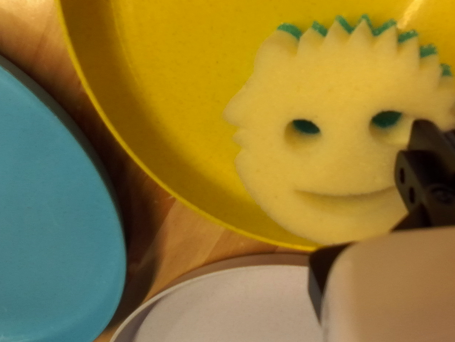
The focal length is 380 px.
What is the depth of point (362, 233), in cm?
17.3
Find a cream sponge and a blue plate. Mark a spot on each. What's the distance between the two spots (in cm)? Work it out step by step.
Cream sponge: at (325, 108), depth ≈ 15.1 cm
Blue plate: at (37, 254), depth ≈ 24.0 cm
Offset across the image ≈ 19.3 cm
Depth offset = 24.0 - 15.1 = 8.9 cm
Distance = √(offset across the image² + depth offset²) = √(19.3² + 8.9²) = 21.3 cm
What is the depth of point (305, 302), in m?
0.26
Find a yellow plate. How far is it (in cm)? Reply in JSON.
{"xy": [169, 24], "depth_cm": 17.8}
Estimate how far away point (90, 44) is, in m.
0.17
